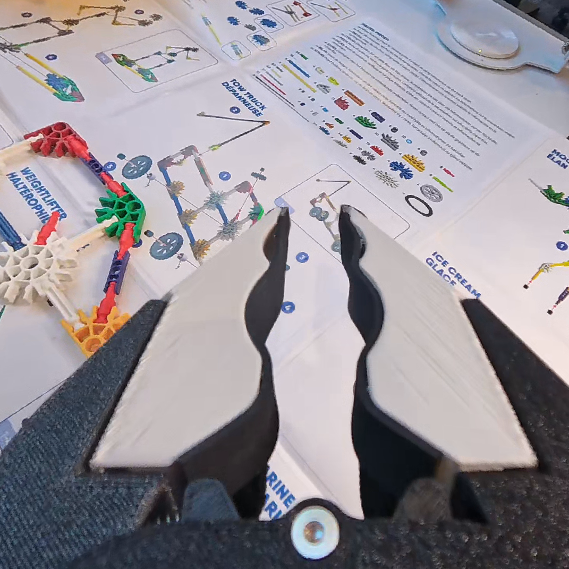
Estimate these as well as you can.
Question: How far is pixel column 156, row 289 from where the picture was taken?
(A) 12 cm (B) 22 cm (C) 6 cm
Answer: B

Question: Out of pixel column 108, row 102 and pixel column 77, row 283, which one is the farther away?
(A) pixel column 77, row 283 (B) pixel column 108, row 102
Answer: B

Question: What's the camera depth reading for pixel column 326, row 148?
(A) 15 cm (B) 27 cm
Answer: B

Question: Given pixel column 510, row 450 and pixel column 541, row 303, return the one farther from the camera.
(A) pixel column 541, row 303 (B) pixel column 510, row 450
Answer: A

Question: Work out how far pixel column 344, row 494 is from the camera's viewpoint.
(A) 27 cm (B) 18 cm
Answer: B

